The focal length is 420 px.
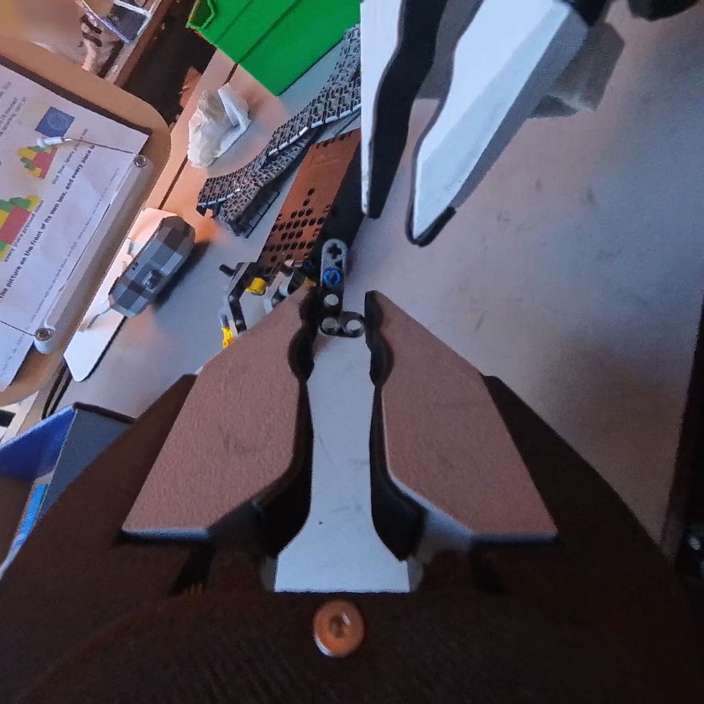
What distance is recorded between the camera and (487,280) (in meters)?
0.184

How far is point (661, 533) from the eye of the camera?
11.8 centimetres

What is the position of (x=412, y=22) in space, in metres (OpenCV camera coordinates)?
(0.018, -0.097, 0.120)

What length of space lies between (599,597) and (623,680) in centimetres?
1.2

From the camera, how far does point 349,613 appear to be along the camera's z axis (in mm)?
53

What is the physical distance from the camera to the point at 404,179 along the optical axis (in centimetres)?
25.0

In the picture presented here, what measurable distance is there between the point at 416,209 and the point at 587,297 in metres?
0.074

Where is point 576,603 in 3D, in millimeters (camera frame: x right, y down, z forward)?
(30, 33, 58)

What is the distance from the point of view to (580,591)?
0.059m

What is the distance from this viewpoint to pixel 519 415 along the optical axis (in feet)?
0.282

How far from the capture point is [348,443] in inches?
7.84

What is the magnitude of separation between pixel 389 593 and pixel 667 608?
1.45 inches

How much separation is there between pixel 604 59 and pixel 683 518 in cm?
13.2

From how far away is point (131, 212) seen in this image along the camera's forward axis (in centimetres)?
41.0

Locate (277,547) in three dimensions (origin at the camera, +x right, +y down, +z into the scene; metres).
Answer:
(-0.013, 0.035, 0.076)

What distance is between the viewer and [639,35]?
0.598 feet

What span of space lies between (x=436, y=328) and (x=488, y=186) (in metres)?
0.077
